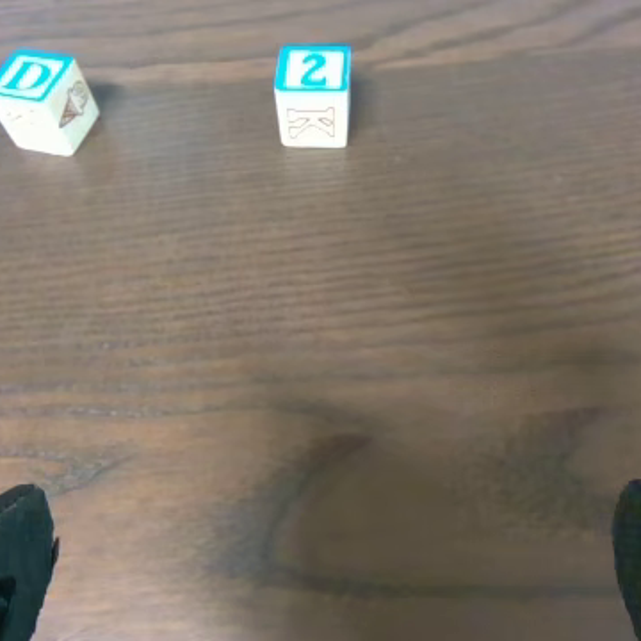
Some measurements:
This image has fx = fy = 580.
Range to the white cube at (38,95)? Roughly 23.7 cm from the viewpoint.
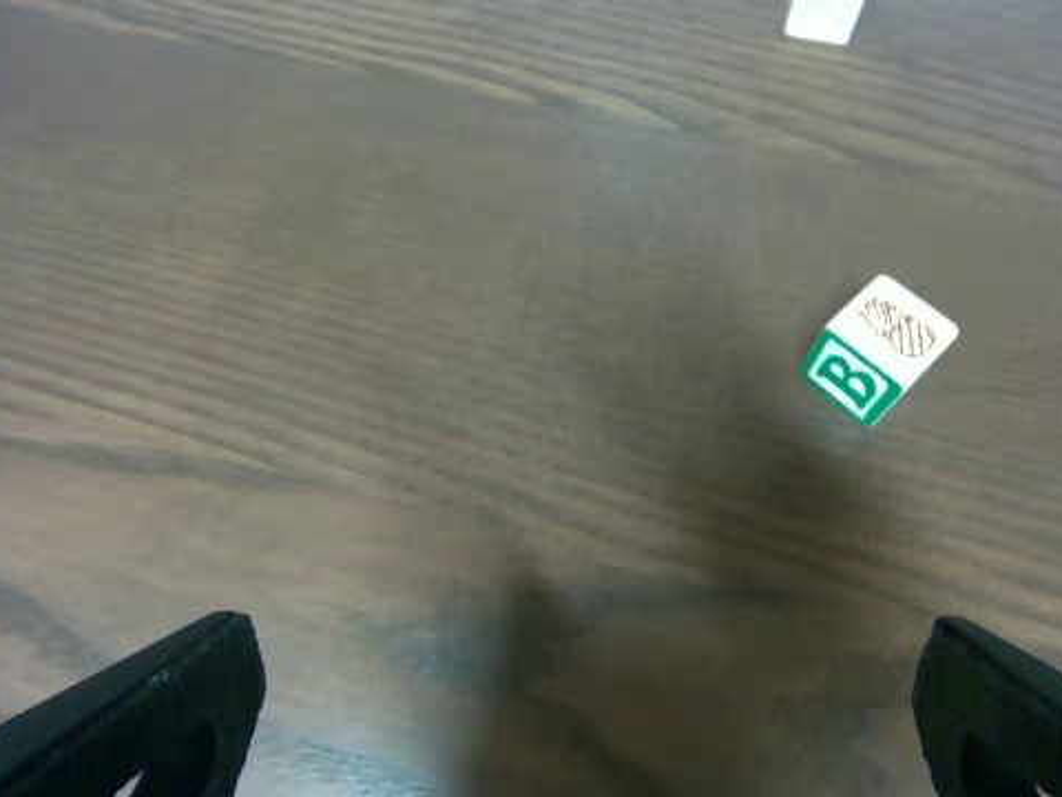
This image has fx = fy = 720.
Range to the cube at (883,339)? Roughly 21.7 cm from the viewpoint.
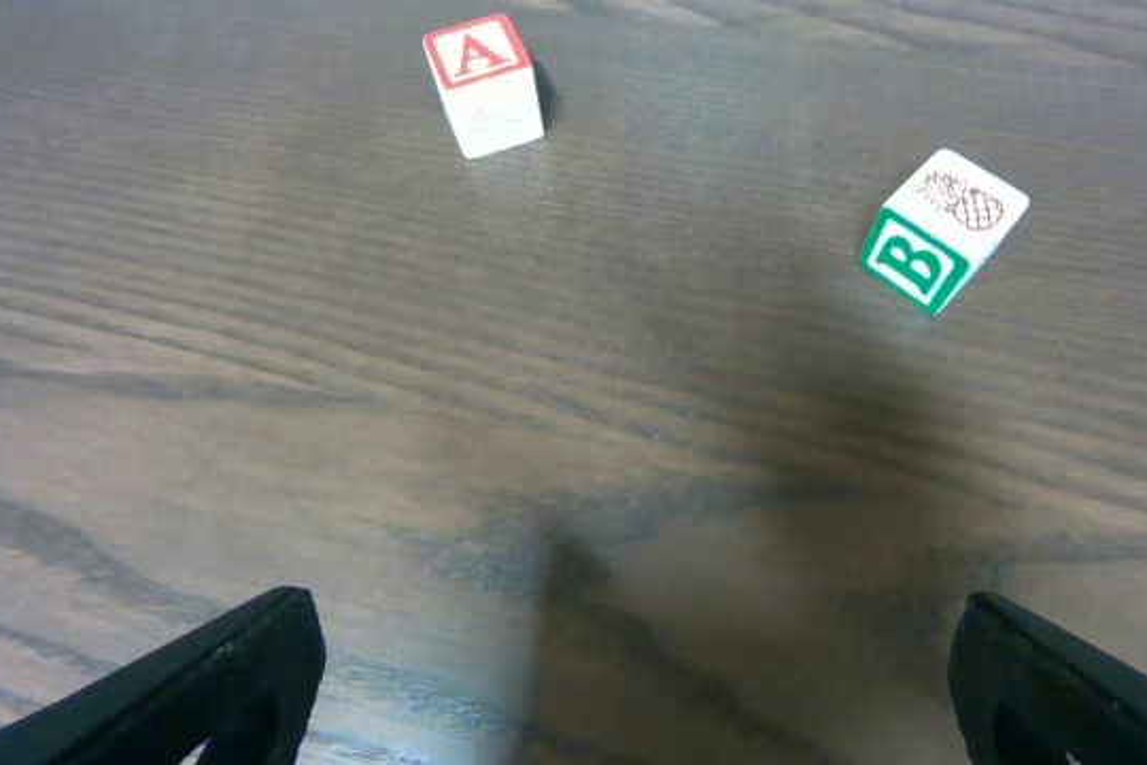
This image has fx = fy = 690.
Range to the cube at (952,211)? Roughly 19.2 cm from the viewpoint.
